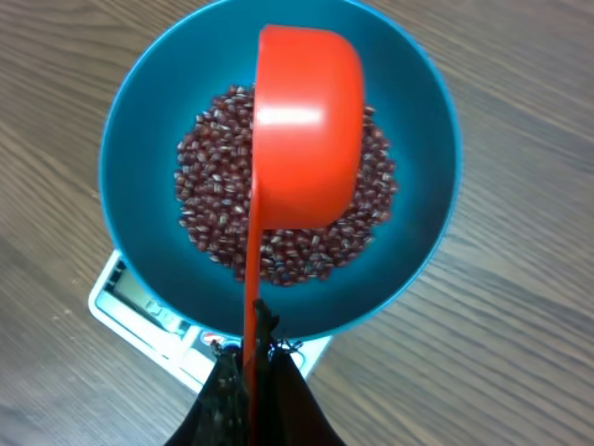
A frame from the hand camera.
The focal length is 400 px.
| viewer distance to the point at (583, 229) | 27.1 cm. |
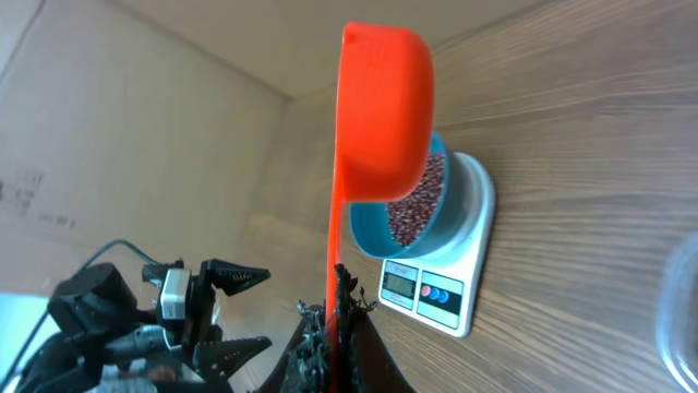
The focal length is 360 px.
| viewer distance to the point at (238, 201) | 113.6 cm. |
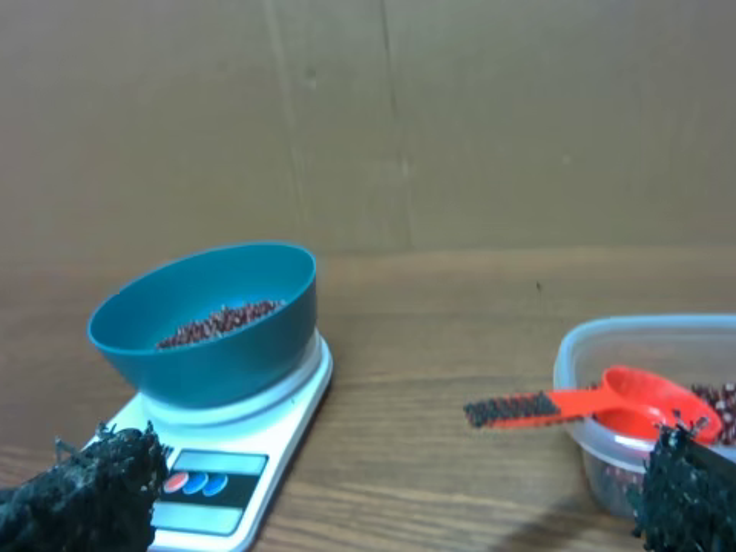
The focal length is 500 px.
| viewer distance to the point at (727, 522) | 6.9 cm. |
